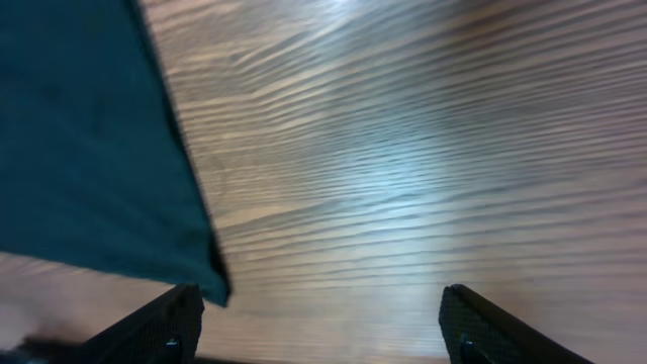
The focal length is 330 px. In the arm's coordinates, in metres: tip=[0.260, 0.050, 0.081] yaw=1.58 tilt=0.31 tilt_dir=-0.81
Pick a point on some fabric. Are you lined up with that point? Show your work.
Fabric: pixel (104, 211)
Where the gripper would land: (363, 145)
Error right in the image: about -0.197 m
Error up in the image: about -0.088 m
Image right, in the arm's axes = (cos(yaw), sin(yaw)) = (cos(1.58), sin(1.58)) = (-0.009, 1.000)
Image up, in the arm's axes = (-sin(yaw), cos(yaw)) = (-1.000, -0.009)
Move = error right * image right + error up * image up = -0.197 * (-0.009, 1.000) + (-0.088) * (-1.000, -0.009) = (0.090, -0.196) m
Target = tip + move = (0.260, 0.050) + (0.090, -0.196) = (0.350, -0.146) m
Distance to move = sqrt(0.090^2 + (-0.196)^2) = 0.216 m
Lined up (within 0.02 m)? 0.216 >= 0.02, so no
